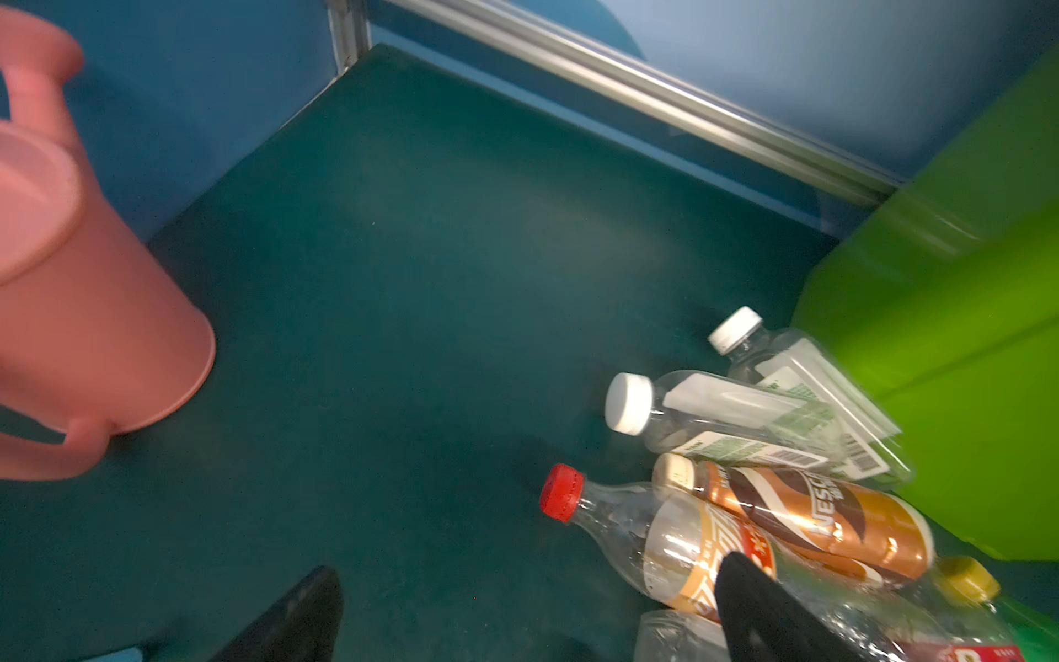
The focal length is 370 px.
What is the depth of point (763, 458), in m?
0.246
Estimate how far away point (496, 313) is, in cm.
30.5
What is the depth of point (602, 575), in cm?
23.7
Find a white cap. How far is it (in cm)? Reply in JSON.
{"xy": [741, 325], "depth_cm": 29.6}
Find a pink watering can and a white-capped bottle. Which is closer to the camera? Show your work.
Pink watering can: at (108, 348), depth ≈ 17.7 cm
White-capped bottle: at (696, 415), depth ≈ 23.7 cm
Compare the depths: 17.7 < 23.7
Closer: pink watering can
